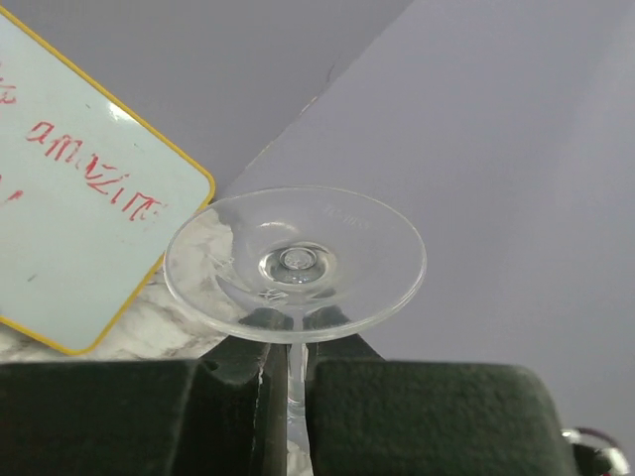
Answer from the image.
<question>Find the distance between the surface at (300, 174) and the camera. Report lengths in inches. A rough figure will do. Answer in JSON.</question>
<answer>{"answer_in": 33}</answer>
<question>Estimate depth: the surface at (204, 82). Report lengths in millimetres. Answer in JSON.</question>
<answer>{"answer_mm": 662}</answer>
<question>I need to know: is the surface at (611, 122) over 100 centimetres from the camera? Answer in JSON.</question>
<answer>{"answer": false}</answer>
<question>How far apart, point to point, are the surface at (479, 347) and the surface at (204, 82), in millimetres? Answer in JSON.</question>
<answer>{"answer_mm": 631}</answer>
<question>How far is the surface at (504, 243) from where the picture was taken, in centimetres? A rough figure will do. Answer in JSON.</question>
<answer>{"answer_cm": 60}</answer>
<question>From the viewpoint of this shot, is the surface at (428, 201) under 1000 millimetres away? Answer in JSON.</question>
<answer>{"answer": true}</answer>
